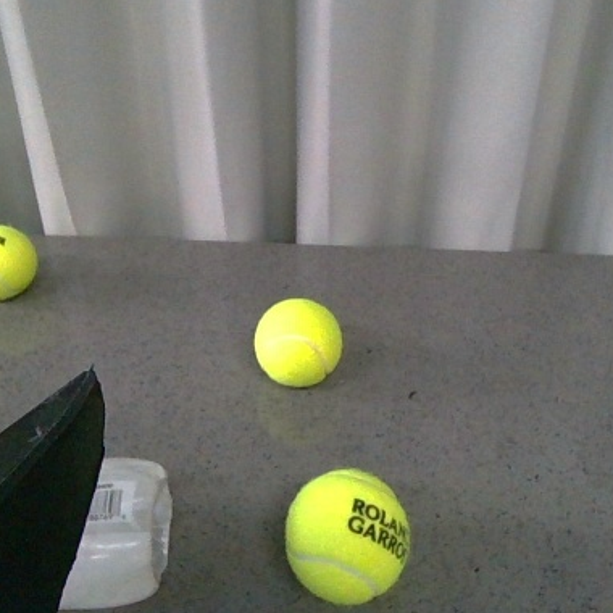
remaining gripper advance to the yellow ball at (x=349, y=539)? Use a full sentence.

The axial distance from the jaws to the yellow ball at (x=349, y=539) is 13.2 cm.

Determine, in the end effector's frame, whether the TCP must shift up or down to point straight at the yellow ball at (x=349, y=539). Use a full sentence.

In the end effector's frame, the vertical direction toward the yellow ball at (x=349, y=539) is down.

